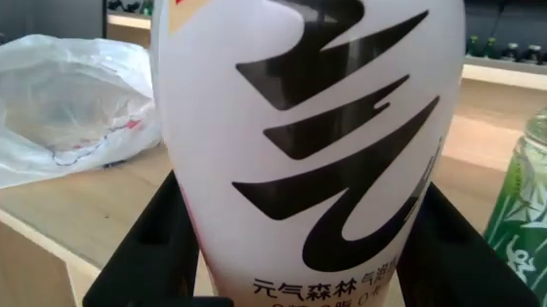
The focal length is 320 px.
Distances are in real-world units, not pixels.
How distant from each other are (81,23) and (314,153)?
2.655 feet

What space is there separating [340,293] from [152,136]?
1.411 feet

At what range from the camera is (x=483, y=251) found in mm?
75

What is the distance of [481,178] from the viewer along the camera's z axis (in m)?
0.448

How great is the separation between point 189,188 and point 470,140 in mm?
525

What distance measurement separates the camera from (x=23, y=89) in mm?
494

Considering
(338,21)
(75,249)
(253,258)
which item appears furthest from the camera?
(75,249)

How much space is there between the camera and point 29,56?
18.41 inches

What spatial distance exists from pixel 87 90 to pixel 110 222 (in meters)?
0.331

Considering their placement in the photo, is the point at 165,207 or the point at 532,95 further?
the point at 532,95

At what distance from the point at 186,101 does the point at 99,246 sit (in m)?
0.302

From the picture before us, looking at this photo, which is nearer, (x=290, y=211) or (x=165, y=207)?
(x=290, y=211)

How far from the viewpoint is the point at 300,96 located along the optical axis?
56 millimetres

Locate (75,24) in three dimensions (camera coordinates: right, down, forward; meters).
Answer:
(-0.437, -0.285, 0.689)

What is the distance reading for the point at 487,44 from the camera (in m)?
1.401

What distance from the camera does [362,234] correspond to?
0.071m

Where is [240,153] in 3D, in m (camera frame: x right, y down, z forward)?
(-0.006, 0.000, 0.062)

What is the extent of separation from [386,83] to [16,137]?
51.9 cm

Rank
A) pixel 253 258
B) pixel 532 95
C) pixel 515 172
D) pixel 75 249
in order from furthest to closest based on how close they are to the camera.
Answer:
1. pixel 532 95
2. pixel 75 249
3. pixel 515 172
4. pixel 253 258

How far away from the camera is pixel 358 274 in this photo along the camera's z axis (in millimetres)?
77

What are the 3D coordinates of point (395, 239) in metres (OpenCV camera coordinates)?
(0.030, 0.021, 0.077)

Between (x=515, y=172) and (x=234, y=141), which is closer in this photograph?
(x=234, y=141)

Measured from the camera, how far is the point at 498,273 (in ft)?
0.227
